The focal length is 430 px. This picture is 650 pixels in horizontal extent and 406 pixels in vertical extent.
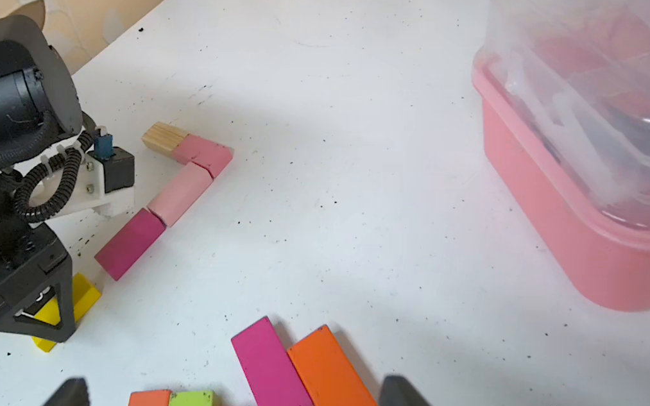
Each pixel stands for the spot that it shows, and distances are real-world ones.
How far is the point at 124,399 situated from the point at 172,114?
31.2cm

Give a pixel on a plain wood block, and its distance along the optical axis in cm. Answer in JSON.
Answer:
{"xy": [163, 137], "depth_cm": 44.7}

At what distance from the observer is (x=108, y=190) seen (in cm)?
29.8

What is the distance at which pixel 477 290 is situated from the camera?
29.9 cm

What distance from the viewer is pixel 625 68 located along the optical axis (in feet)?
0.716

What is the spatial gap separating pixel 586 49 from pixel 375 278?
6.61 inches

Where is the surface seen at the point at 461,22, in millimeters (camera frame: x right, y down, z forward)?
(137, -178, 479)

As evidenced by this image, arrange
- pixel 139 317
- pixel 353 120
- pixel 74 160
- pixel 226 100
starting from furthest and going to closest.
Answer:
pixel 226 100 → pixel 353 120 → pixel 139 317 → pixel 74 160

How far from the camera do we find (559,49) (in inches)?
9.42

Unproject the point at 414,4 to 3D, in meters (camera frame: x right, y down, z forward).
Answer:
(0.099, -0.218, 0.521)

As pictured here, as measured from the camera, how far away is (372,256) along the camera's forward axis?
0.325m

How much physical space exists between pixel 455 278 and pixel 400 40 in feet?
0.900

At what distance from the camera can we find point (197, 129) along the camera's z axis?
46.6 cm

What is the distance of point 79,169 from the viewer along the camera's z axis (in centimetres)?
27.6

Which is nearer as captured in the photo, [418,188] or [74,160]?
[74,160]

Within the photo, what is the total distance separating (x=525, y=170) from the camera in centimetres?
29.8

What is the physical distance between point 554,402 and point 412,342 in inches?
2.70

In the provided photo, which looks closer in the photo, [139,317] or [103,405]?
[103,405]
